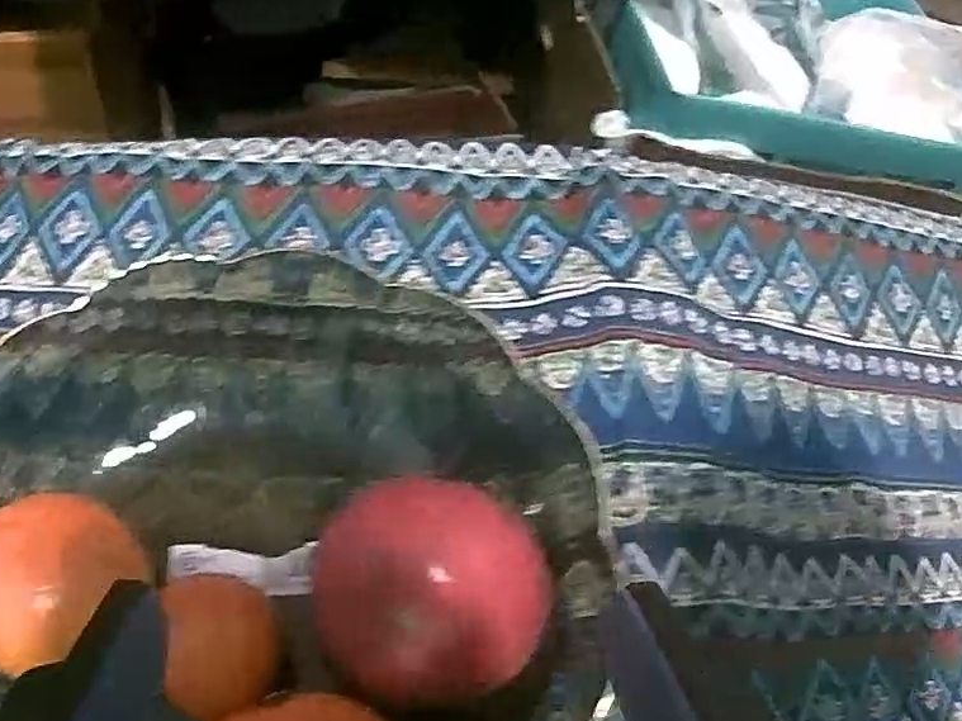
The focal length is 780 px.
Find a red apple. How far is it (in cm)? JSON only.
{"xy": [432, 588], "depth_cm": 20.6}
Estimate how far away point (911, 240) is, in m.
0.354
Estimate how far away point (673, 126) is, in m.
0.463
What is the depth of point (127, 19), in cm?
70.2
